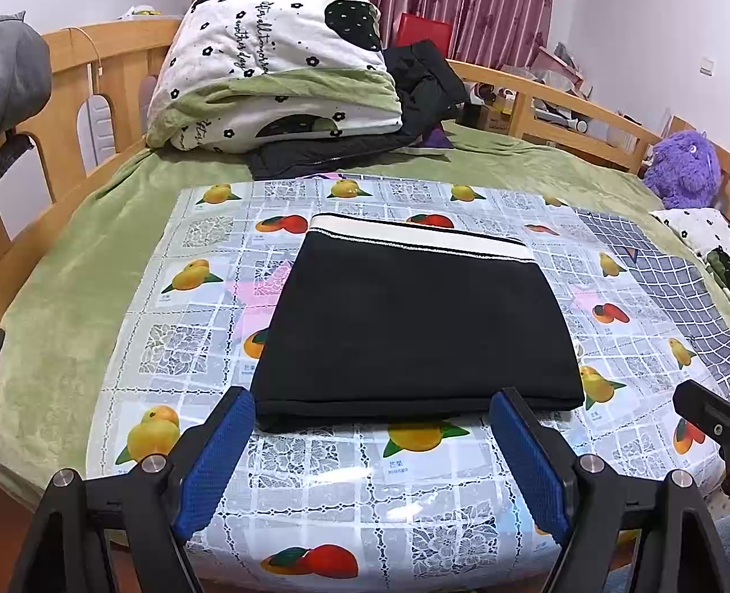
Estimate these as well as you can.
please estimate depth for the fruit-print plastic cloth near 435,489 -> 0.265 m
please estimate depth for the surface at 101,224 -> 0.512 m
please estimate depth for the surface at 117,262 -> 0.443 m
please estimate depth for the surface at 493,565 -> 0.238 m
